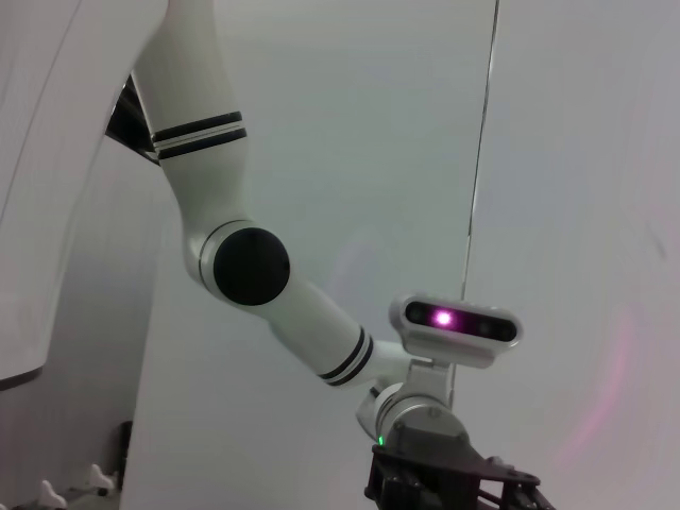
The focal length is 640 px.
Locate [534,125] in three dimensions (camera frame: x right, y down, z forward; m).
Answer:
(0.236, -0.165, 0.811)

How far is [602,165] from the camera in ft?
2.63

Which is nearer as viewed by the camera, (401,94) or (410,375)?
(410,375)

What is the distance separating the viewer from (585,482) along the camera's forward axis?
78.8 centimetres

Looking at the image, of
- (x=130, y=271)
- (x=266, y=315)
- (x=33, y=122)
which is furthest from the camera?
(x=130, y=271)

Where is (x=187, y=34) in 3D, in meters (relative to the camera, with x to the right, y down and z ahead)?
(-0.111, -0.156, 0.454)

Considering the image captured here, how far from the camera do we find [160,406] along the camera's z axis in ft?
2.69

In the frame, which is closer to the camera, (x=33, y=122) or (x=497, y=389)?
(x=33, y=122)

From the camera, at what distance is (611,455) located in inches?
31.00

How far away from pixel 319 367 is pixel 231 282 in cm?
12.1

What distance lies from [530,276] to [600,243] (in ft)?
0.31

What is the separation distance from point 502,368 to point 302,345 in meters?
0.36

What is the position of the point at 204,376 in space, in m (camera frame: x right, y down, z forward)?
(-0.180, 0.152, 0.819)

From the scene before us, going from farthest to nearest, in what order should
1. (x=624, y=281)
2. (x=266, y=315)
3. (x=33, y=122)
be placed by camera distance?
(x=624, y=281) → (x=266, y=315) → (x=33, y=122)

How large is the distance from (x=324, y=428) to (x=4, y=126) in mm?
633

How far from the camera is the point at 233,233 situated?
472 mm

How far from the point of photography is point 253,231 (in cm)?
47.6

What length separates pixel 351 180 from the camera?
82.1 centimetres

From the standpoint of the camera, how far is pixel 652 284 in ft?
2.60

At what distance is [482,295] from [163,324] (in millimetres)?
407

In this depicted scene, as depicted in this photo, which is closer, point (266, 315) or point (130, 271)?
point (266, 315)

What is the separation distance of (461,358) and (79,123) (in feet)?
1.10

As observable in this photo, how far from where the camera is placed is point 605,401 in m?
0.79
